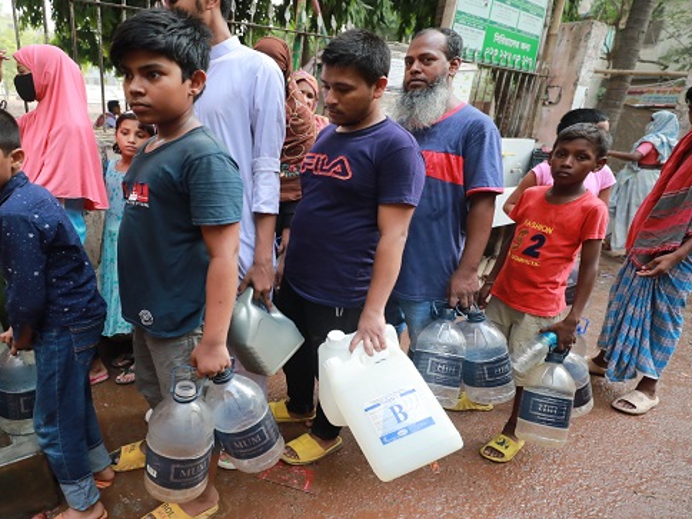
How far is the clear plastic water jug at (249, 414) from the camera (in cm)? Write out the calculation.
Edges: (230, 368), (253, 473)
Real span ~ 39.1 cm
Span in pixels = sqrt((253 - 230)**2 + (473 - 368)**2) = 107 px
Focal length ~ 490 px
Depth = focal length * real span / span in pixels = 490 * 39.1 / 107 = 179.1 cm
